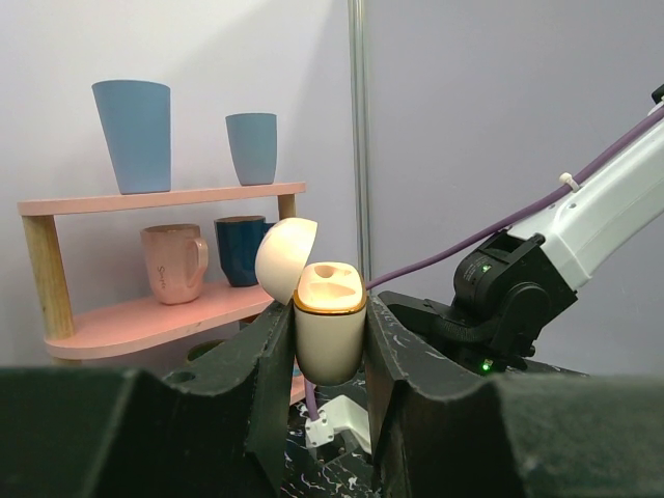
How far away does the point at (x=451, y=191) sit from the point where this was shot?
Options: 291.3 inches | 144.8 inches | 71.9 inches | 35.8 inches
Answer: 35.8 inches
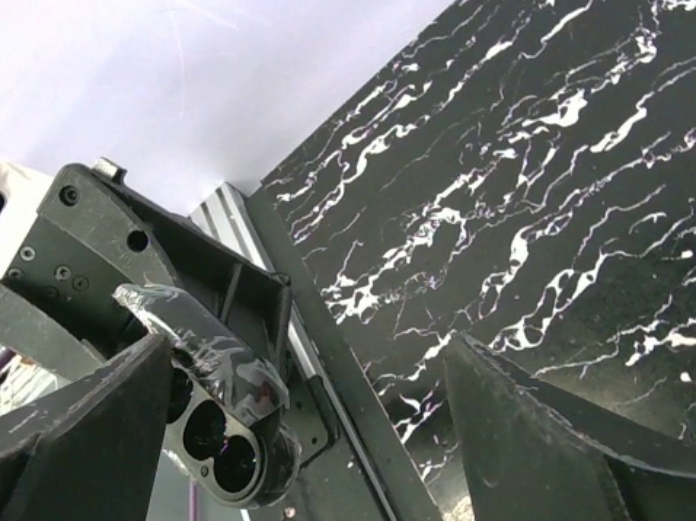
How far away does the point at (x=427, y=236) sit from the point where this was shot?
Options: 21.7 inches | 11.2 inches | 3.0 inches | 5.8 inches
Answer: 21.7 inches
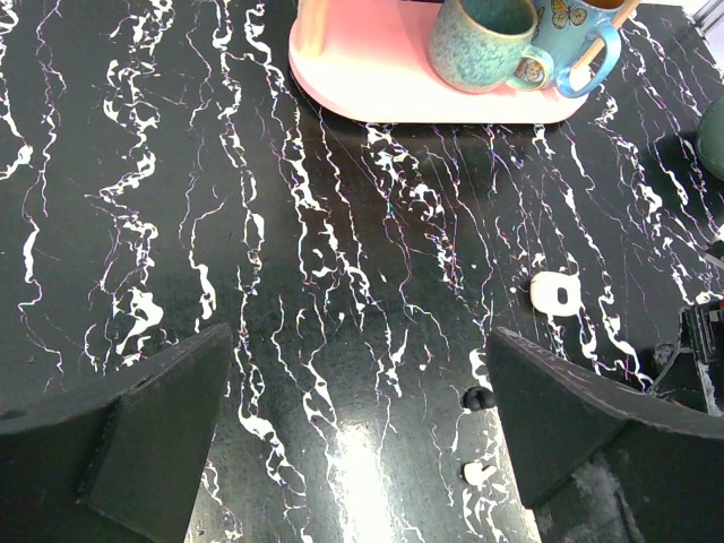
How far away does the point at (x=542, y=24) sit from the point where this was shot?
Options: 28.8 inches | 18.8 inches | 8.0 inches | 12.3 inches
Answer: 18.8 inches
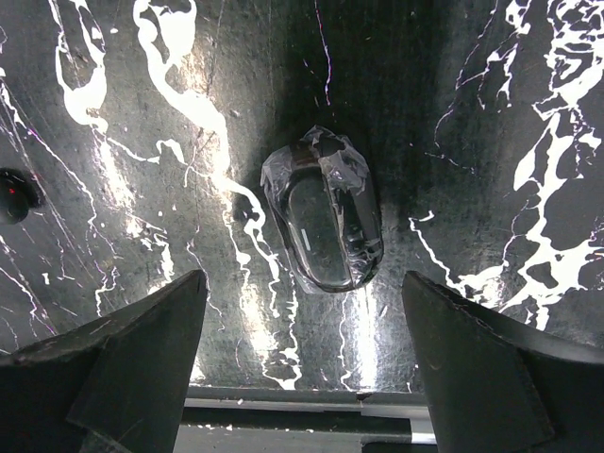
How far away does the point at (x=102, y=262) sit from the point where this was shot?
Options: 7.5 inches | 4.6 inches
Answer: 7.5 inches
